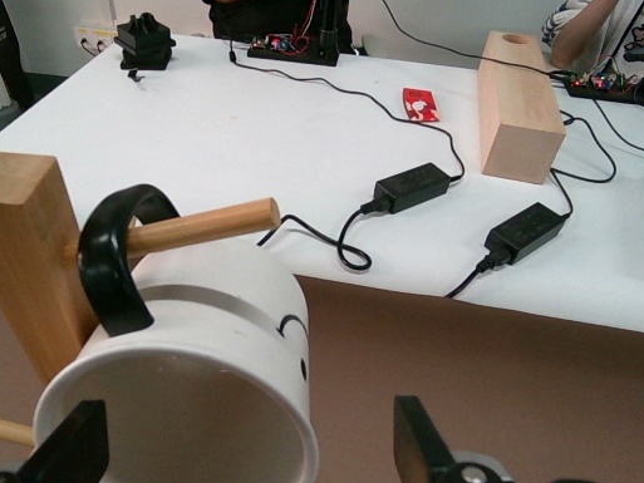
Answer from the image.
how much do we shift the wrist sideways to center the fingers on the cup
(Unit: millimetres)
left: 24 millimetres

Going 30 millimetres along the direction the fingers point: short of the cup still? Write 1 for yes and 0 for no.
1

